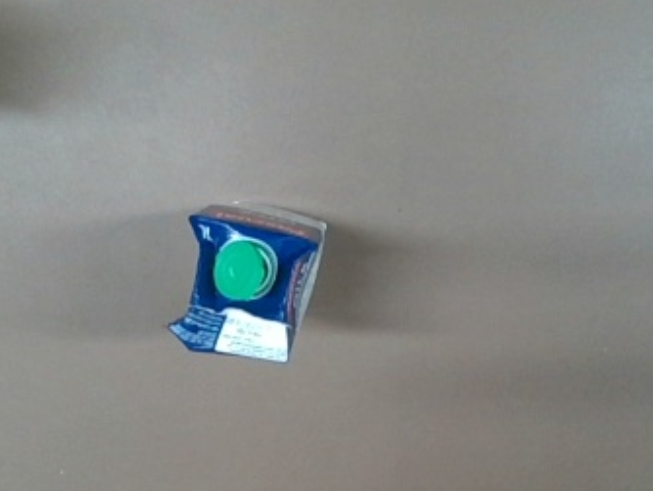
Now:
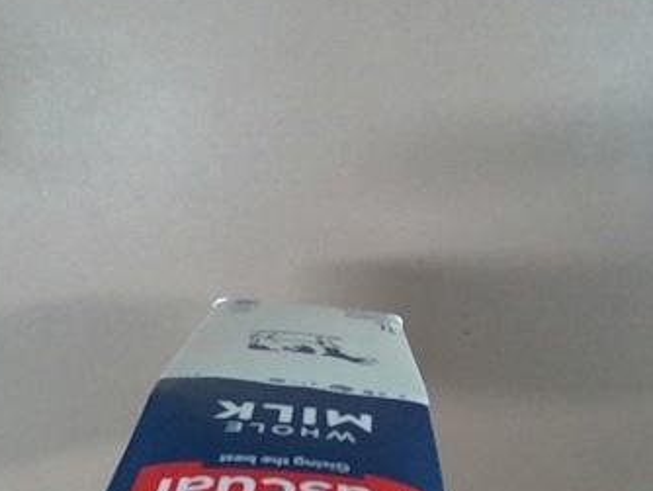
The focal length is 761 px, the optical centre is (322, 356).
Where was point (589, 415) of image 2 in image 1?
[521, 347]
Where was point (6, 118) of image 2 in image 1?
[98, 68]
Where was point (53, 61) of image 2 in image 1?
[139, 29]
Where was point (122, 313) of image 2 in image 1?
[166, 227]
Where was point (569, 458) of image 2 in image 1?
[503, 381]
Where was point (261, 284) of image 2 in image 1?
[275, 215]
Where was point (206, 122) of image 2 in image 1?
[247, 86]
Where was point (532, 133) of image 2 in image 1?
[491, 120]
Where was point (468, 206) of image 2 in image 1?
[439, 171]
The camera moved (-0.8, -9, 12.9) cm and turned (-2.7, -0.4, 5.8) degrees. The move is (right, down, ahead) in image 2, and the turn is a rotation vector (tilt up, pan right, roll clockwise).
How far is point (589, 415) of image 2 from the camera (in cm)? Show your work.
Same point in image 1: (521, 347)
Lens distortion: small
With the camera's turn undone = (521, 347) rotated by (2.7, 0.4, -5.8) degrees = (523, 291)
Disparity in y = 291 − 415 = -124 px
Pixels from centre = 291 − 356 = -65 px
Depth = (focal length × move down − pixels from centre × move ahead) ÷ disparity = (761 × (-9) − (-65) × 12.9) ÷ (-124) = (-6849 − (-838.5)) ÷ (-124) = -6010.5 ÷ (-124) = 48.5 cm
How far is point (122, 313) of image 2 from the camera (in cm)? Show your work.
Same point in image 1: (166, 227)
Lens distortion: small
With the camera's turn undone = (166, 227) rotated by (2.7, 0.4, -5.8) degrees = (156, 206)
Disparity in y = 206 − 313 = -107 px
Pixels from centre = 206 − 356 = -150 px
Depth = (focal length × move down − pixels from centre × move ahead) ÷ disparity = (761 × (-9) − (-150) × 12.9) ÷ (-107) = (-6849 − (-1935)) ÷ (-107) = -4914 ÷ (-107) = 45.9 cm
